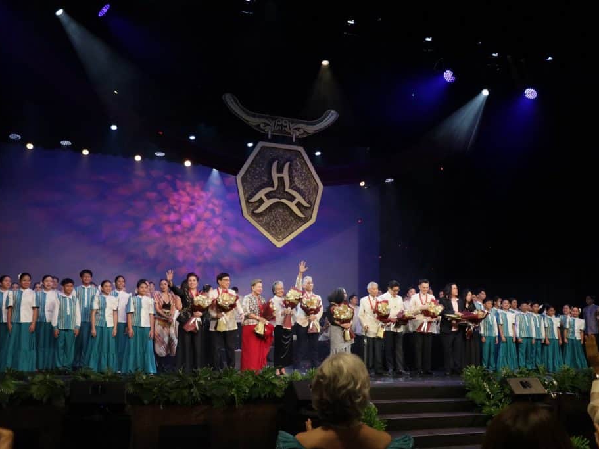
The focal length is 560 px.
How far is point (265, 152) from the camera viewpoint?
10020 mm

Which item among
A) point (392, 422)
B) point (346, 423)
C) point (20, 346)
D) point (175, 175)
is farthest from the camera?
point (175, 175)

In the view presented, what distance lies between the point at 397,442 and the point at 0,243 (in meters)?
11.8

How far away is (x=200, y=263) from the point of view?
13851 mm

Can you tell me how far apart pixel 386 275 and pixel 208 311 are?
8177 millimetres

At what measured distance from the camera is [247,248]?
14.5 metres

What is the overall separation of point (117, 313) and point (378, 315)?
4188 mm

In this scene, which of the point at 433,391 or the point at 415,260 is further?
the point at 415,260

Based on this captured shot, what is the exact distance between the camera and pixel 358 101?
12512 mm

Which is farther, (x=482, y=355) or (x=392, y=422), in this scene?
(x=482, y=355)

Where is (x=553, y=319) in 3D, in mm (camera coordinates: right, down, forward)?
(5728, 2138, 12814)

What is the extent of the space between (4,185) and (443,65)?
379 inches

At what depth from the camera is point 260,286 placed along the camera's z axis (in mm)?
8496

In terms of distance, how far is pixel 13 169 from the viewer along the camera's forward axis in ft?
39.5

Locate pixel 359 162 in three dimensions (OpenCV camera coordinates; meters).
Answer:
(1.50, -1.53, 13.93)

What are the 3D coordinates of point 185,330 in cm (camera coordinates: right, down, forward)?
(-166, 154, 810)

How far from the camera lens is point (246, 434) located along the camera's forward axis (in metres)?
5.86

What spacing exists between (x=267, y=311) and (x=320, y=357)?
139 inches

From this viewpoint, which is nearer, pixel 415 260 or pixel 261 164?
pixel 261 164

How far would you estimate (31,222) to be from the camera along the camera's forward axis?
1213cm

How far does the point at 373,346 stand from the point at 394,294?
3.10 ft

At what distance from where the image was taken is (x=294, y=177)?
33.5 ft

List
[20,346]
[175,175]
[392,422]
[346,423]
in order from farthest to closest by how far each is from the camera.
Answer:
[175,175] > [20,346] > [392,422] > [346,423]
